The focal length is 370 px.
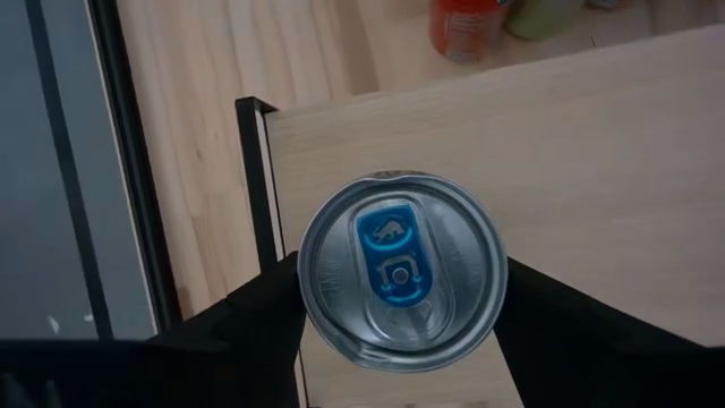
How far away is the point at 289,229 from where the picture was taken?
0.736 ft

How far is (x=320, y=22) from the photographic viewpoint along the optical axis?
1.168ft

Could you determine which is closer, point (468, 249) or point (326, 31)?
point (468, 249)

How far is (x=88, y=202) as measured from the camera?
1.326ft

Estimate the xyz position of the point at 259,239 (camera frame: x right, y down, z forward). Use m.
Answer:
(-0.057, 0.018, 0.201)

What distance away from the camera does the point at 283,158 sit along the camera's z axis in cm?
22.3

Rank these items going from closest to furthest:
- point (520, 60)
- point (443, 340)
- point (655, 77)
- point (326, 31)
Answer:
point (443, 340) < point (655, 77) < point (520, 60) < point (326, 31)

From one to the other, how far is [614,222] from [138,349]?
0.740 ft

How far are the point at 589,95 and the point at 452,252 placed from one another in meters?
0.163

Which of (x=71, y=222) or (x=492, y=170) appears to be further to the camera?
(x=71, y=222)

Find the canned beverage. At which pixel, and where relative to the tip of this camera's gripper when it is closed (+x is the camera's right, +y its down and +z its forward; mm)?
(399, 270), offset (-2, -4, -23)

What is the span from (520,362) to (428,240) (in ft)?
0.116

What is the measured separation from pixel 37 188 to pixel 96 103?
0.131 m

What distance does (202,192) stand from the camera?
0.385 metres

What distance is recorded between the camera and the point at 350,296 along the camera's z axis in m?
0.088

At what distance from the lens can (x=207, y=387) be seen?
0.050 m

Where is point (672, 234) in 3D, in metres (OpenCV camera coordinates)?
(0.163, 0.014, 0.193)

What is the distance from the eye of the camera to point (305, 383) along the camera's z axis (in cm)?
23.3
